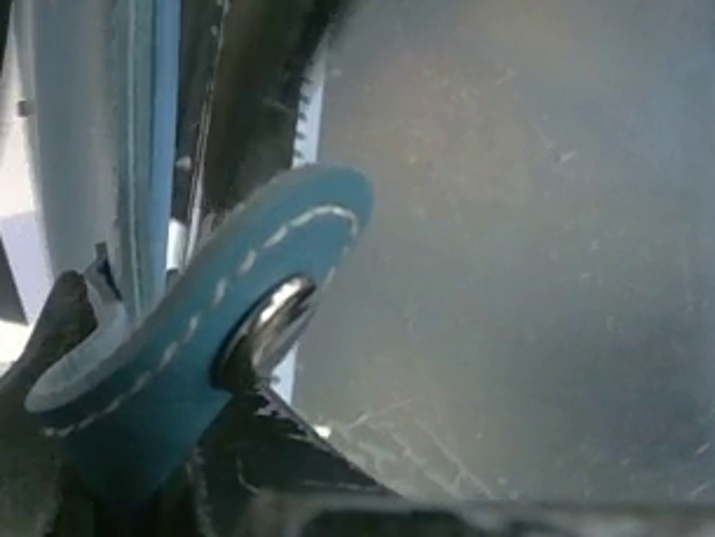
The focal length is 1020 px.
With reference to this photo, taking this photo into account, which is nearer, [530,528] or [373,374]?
[530,528]

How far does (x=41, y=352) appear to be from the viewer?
108mm

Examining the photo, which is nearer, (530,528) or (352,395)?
(530,528)

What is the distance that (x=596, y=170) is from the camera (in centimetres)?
67.9

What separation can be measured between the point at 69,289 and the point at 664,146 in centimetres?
65.2

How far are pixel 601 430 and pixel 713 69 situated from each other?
1.032ft

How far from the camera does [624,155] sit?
2.291 feet

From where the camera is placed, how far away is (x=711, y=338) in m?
0.701

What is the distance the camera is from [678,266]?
0.701 m

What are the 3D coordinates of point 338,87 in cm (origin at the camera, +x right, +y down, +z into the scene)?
(-1.2, -10.0, 56.4)

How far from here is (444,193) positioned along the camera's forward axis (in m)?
0.591

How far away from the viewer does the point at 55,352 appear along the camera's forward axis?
0.351 feet

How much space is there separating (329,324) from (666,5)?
41.2 cm

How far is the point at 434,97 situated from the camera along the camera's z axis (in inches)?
23.92

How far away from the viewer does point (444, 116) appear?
1.993 feet

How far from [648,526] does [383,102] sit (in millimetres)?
553

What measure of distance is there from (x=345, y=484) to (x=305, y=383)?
0.424 meters

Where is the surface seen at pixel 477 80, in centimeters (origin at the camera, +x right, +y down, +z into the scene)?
(7.0, -11.4, 63.3)

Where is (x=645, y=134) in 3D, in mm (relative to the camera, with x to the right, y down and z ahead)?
(186, -91, 718)
